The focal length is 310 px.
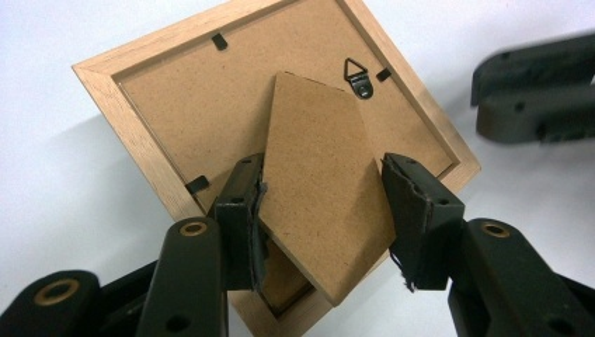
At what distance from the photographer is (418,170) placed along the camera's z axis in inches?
3.34

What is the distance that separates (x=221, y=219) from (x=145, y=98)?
58 millimetres

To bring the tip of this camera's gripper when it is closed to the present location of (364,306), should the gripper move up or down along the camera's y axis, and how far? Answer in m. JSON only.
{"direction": "down", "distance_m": 0.054}

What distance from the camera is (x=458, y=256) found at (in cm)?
6.9

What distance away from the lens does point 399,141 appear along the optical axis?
0.420ft

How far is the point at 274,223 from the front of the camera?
0.075 m

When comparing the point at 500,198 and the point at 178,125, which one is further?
the point at 500,198

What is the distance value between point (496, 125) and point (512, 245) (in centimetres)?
6.5

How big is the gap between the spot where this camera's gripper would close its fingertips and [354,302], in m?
0.058

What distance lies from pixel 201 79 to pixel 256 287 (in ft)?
0.236

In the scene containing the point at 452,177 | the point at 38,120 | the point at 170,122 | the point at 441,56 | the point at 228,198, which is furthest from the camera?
the point at 441,56

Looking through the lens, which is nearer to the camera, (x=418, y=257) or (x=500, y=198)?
(x=418, y=257)

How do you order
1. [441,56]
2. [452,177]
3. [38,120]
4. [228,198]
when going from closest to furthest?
[228,198], [452,177], [38,120], [441,56]

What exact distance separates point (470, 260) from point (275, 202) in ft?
0.150

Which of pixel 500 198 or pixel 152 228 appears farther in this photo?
pixel 500 198

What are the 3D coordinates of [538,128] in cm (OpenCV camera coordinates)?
(8.6, -1.4, 10.8)

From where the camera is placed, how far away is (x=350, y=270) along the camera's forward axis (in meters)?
0.074

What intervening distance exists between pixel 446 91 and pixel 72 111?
8.36 inches

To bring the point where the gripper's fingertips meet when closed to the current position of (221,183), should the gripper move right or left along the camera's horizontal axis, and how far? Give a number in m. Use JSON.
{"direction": "left", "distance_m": 0.035}

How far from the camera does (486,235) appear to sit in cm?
6.4

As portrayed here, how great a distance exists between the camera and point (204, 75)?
10.7 centimetres

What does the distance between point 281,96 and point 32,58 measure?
0.154 m

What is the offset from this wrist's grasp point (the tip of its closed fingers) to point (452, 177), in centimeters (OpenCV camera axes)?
(5.5, -0.4, 1.3)

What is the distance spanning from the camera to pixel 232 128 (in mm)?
106

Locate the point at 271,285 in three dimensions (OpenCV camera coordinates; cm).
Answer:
(-0.8, 3.7, 9.7)

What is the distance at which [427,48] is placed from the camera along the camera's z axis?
203 millimetres

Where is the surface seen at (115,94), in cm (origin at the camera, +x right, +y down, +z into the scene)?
(-5.7, -2.3, 9.5)
